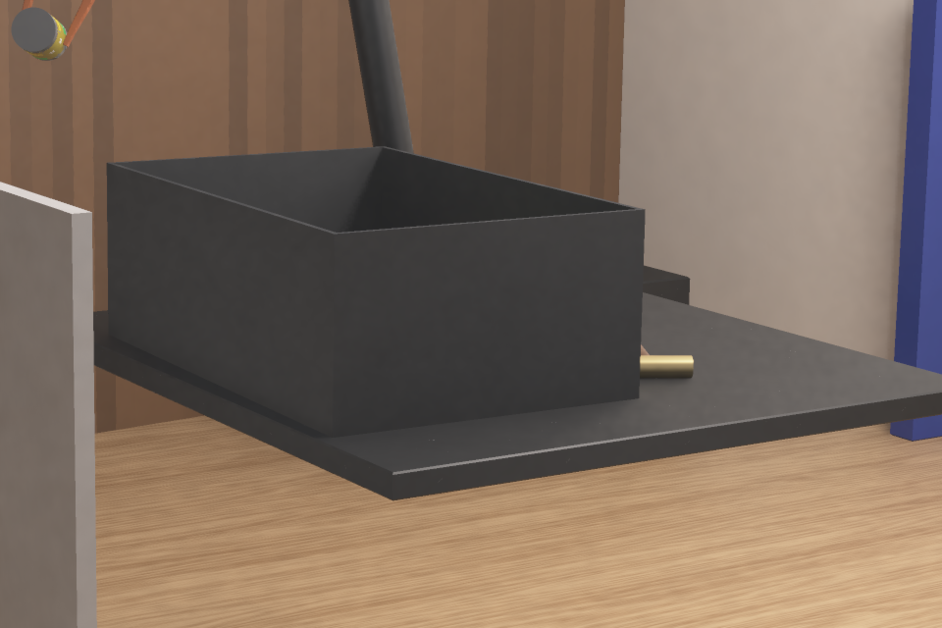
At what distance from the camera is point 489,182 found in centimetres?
301.3

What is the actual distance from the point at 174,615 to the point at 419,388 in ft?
6.124

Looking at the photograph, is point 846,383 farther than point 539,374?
Yes

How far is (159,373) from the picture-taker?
2878 mm

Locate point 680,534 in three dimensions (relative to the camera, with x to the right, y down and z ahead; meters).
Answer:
(0.427, 0.449, 4.940)

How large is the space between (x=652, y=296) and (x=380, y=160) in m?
0.448

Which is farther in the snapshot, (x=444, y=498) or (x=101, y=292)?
(x=101, y=292)

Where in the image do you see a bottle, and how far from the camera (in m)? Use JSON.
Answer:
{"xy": [38, 33], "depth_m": 3.054}

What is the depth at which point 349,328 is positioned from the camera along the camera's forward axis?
2.568 m

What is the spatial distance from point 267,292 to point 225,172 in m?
0.473

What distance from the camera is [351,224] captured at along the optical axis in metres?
3.232

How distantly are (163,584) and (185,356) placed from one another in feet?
5.720

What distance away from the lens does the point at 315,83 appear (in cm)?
590.3

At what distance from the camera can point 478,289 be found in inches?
104.12

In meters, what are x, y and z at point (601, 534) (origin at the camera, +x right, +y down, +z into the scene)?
(0.267, 0.448, 4.929)

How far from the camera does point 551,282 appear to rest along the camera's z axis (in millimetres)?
2694

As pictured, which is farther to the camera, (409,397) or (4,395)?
(409,397)

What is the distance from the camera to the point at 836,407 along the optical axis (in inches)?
108.96
